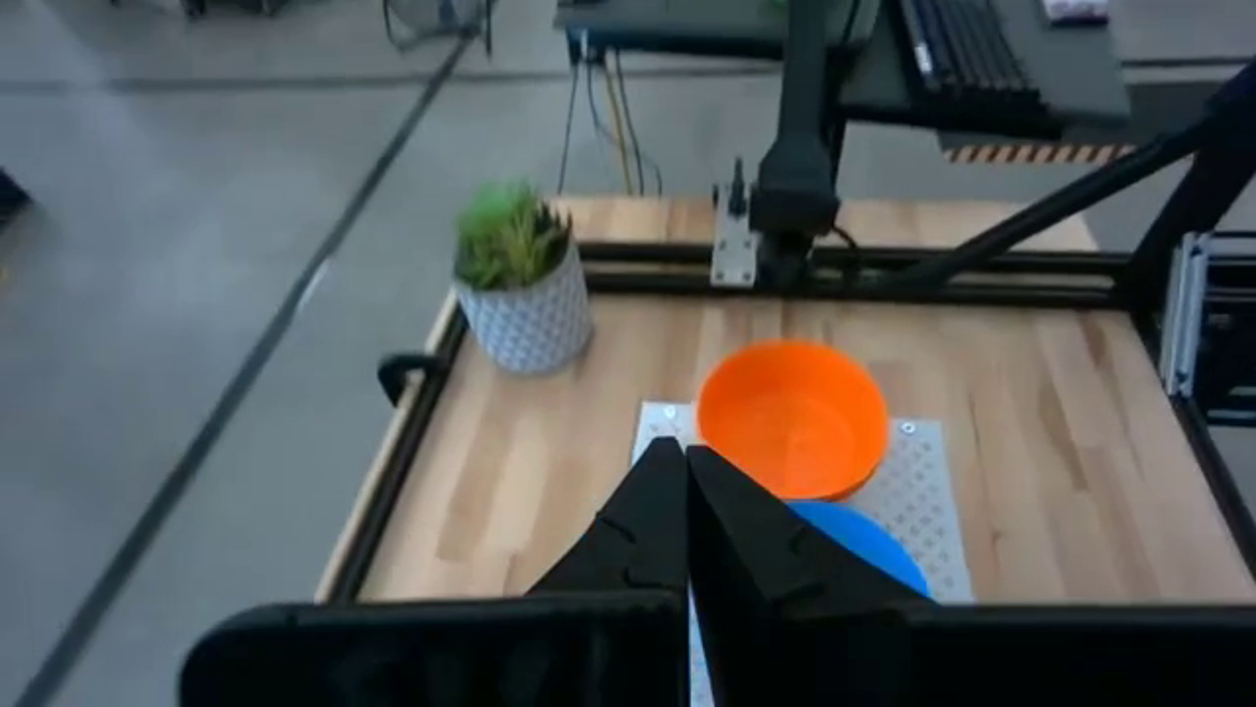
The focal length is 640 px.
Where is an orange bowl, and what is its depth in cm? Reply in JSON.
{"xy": [791, 403], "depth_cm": 45.5}
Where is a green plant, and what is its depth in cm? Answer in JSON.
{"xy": [513, 234], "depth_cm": 58.8}
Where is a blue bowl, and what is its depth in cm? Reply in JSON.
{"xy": [870, 541], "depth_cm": 34.4}
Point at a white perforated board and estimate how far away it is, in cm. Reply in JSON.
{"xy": [905, 499], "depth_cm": 41.9}
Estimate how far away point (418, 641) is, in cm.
3.6
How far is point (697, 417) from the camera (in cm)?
40.5
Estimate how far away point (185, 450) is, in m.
1.76
